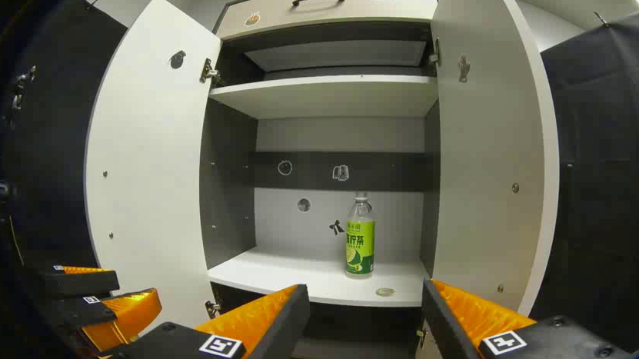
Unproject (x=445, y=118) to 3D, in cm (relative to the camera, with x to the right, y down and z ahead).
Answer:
(19.3, -11.0, 33.5)

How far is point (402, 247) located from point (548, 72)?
1.127 meters

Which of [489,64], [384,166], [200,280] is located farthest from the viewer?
[384,166]

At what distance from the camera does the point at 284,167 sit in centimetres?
76.0

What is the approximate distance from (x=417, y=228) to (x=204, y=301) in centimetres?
61.8

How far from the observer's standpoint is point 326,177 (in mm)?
741

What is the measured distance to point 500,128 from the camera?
0.550 feet

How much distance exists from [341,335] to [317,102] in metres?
0.712

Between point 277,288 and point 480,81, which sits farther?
point 277,288

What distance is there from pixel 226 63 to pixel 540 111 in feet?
1.945

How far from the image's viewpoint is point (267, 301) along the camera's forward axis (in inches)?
4.91

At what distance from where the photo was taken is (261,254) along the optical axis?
0.658 meters

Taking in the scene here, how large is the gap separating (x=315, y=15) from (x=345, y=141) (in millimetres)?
415

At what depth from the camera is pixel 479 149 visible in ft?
0.711

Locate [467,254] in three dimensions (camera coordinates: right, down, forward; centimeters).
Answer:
(16.6, 10.0, 23.4)

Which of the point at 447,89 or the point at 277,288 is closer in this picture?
the point at 447,89

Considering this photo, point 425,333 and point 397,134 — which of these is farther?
point 397,134

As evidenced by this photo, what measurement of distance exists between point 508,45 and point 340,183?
62.8 centimetres

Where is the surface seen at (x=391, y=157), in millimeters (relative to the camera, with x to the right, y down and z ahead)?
(211, -74, 696)

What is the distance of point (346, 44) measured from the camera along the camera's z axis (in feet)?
1.675

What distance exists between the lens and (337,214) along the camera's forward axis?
742mm

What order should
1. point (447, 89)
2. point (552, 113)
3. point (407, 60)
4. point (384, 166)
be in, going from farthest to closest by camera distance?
point (384, 166) > point (407, 60) > point (447, 89) > point (552, 113)

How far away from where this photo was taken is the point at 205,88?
1.433ft
